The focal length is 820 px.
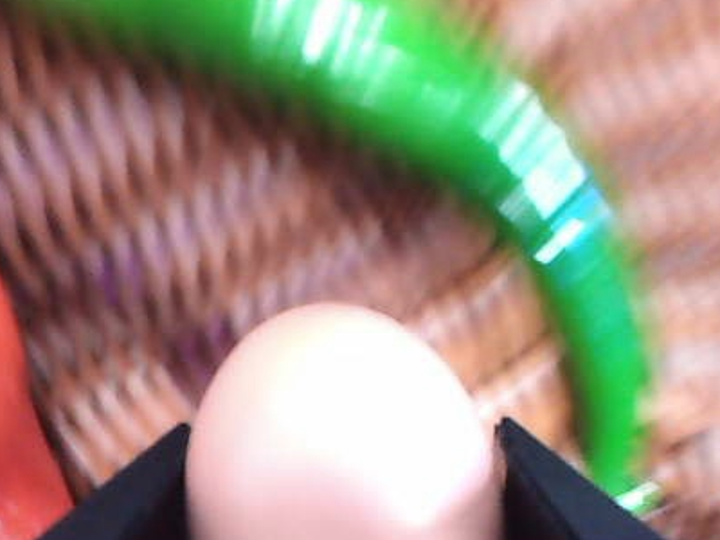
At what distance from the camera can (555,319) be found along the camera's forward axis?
0.494 ft

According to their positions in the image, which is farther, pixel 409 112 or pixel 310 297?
pixel 310 297

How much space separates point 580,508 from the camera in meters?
0.097

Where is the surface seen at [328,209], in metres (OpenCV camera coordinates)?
(-0.006, -0.012, 0.156)

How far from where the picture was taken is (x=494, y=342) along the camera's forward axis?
167mm

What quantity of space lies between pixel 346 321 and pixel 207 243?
5.7cm

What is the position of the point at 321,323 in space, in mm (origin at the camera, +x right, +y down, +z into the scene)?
(-5, 7, 103)

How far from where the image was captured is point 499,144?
131 millimetres

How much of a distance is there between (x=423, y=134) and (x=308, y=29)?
0.080 feet

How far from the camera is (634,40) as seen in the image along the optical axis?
0.446 ft

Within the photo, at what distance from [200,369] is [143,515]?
0.061 m

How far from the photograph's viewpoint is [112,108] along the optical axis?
0.145 m

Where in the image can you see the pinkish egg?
(344, 490)

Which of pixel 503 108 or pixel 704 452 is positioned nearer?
pixel 503 108

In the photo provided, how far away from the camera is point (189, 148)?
15.0cm

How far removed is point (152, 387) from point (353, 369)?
0.071m

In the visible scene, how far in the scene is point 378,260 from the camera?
0.159m

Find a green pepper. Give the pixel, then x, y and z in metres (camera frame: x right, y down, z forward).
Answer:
(353,83), at (-0.001, -0.028, 0.123)

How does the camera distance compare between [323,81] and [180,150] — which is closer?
[323,81]
